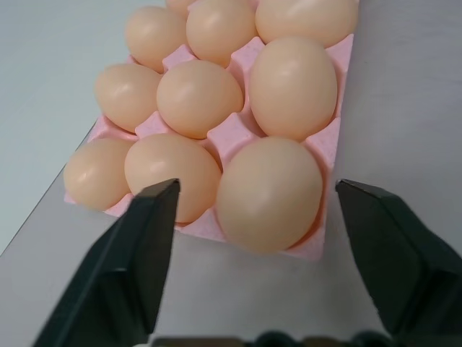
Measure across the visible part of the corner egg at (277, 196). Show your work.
Real size ≈ 3.7 cm
Edge pixels: (220, 184), (319, 205)
Size in the image = sqrt((319 - 220)^2 + (205 - 184)^2) = 101 px
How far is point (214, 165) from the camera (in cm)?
12.8
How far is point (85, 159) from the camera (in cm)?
14.0
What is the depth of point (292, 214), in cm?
9.4
